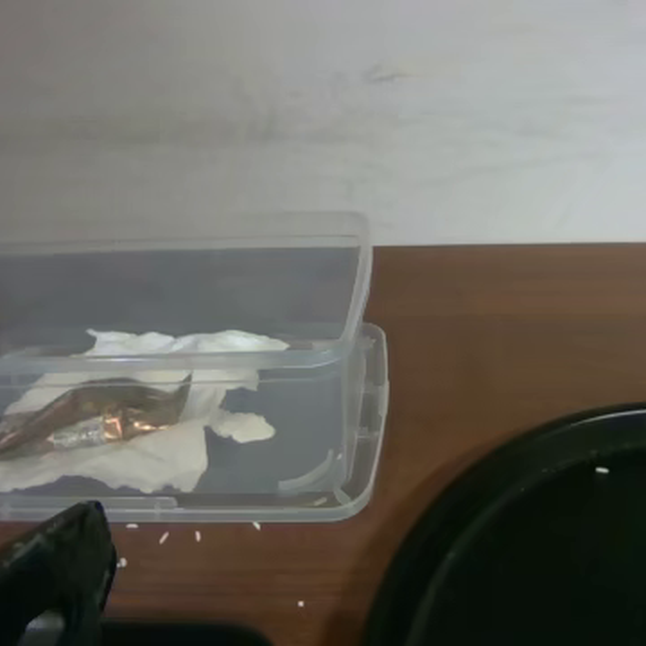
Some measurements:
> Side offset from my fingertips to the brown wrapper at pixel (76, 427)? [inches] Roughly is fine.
7 in to the left, roughly.
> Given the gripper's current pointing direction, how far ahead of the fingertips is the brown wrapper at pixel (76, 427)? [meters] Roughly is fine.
0.20 m along the approach axis.
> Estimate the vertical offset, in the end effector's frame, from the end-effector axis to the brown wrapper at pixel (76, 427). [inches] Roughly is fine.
Move 5 in down.
